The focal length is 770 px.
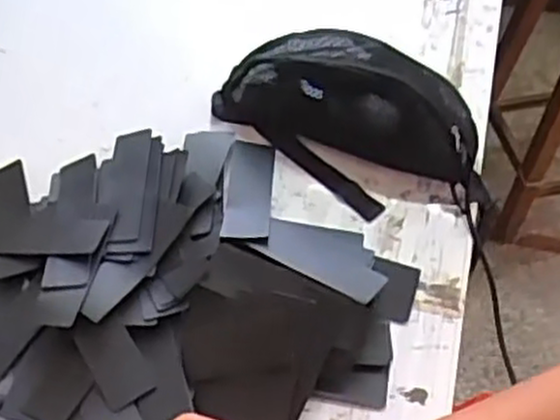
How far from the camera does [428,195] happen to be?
84.4 cm

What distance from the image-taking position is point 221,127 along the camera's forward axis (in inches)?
35.48

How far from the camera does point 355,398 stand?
709mm

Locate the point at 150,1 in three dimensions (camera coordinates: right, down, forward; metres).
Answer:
(-0.189, -0.304, 1.109)

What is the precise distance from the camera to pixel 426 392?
0.72 metres

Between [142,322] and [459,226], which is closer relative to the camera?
[142,322]

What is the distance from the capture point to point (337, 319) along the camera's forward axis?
710mm

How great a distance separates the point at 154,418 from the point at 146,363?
0.163 feet

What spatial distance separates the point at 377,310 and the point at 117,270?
251 mm

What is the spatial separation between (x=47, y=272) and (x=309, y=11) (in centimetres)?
64.7

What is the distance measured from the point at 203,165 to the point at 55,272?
0.21 m

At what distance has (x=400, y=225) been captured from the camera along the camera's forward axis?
2.696 feet

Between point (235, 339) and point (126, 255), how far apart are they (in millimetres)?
138

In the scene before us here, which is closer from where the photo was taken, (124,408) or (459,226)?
(124,408)

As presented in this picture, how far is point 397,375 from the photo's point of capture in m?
0.72

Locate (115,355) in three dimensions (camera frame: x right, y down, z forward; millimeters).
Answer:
(-151, 134, 704)

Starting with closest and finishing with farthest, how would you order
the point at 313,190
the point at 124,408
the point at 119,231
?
1. the point at 124,408
2. the point at 119,231
3. the point at 313,190

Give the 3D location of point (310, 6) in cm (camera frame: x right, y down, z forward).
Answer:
(4.7, -31.4, 119.5)

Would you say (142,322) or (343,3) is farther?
(343,3)

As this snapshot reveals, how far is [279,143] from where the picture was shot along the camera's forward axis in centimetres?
88.1

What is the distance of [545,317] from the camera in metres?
1.62

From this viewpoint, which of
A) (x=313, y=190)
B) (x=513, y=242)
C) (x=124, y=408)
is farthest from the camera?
(x=513, y=242)

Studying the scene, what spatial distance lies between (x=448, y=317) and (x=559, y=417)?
1.234ft
